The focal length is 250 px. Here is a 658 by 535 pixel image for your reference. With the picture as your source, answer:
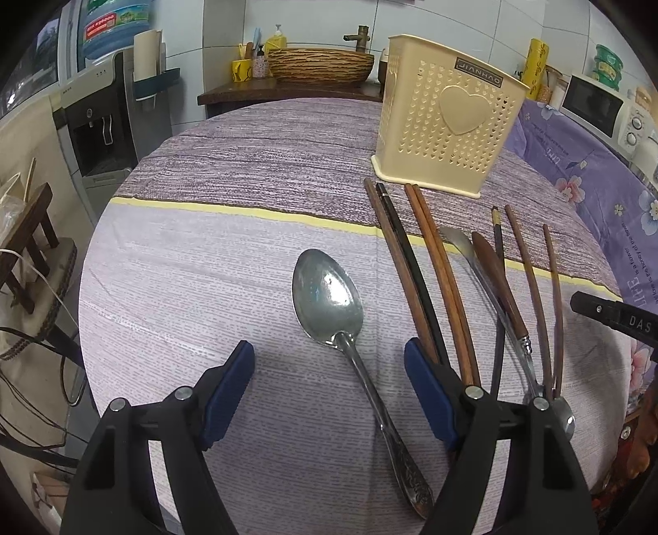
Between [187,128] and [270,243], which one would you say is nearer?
[270,243]

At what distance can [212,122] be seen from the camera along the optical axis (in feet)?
1.137

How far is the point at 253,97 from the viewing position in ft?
2.063

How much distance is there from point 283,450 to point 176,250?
5.94 inches

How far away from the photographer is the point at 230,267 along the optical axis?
15.7cm

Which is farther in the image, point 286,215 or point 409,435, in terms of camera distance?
point 286,215

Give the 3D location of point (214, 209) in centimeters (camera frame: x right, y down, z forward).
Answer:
(-9.8, -5.7, 19.4)

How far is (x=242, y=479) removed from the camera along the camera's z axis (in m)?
0.081

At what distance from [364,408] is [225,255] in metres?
0.129

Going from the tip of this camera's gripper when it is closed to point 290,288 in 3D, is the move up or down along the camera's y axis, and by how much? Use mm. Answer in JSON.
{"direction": "up", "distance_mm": 28}

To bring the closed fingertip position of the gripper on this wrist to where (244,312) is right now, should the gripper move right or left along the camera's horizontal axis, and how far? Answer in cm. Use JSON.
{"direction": "left", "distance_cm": 4.8}

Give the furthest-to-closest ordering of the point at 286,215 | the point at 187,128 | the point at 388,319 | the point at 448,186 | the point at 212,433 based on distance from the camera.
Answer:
1. the point at 187,128
2. the point at 448,186
3. the point at 286,215
4. the point at 388,319
5. the point at 212,433

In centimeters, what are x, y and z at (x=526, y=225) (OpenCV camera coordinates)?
(24.5, -6.3, 23.8)

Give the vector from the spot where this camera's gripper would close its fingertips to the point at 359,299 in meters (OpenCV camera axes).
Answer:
(0.016, -0.022, 0.004)

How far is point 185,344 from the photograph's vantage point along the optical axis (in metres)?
0.120

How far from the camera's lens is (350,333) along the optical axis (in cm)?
13.1

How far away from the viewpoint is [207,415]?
6.3 centimetres

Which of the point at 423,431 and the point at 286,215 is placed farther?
the point at 286,215

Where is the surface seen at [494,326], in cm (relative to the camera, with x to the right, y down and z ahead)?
(11.5, 3.5, 14.6)

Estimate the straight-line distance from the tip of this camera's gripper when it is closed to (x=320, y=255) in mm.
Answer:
48

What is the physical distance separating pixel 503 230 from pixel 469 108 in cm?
13.3

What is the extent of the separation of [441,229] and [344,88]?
0.745m

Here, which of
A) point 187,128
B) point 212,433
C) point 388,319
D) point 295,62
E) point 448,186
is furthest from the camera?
point 187,128

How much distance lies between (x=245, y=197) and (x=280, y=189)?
1.30 inches

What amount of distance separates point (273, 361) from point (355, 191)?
0.555 feet

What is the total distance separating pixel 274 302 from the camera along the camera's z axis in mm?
144

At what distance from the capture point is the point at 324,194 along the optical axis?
21.8 centimetres
